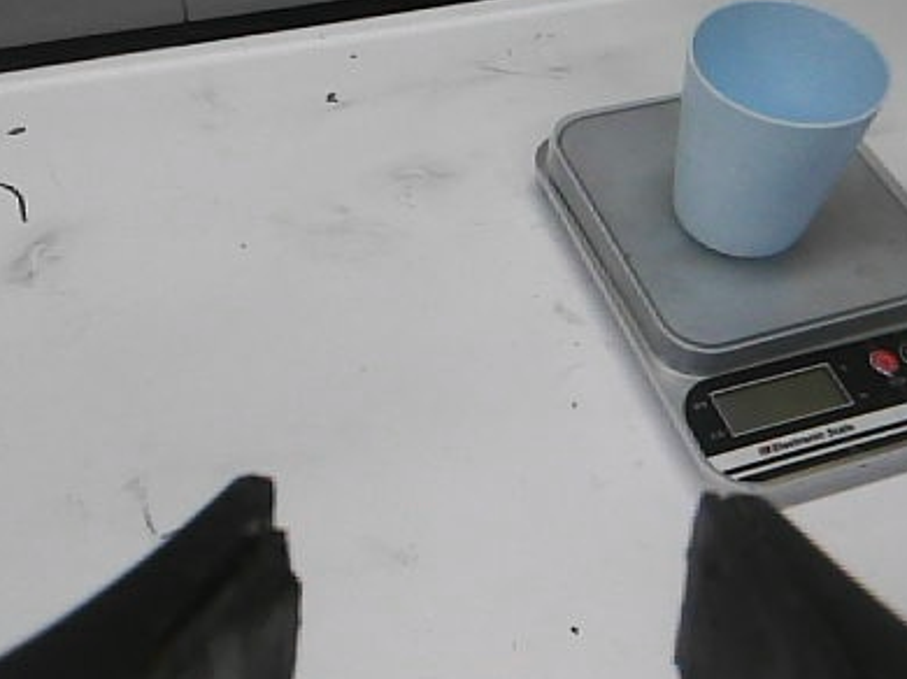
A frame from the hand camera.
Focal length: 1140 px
If the robot picked up the scale at 824,366, which way would it have to carry it in the image to reach the cup at 782,87, down or up?
up
Quick check: is the cup at 782,87 less than 5.2 in wide? True or false?
true
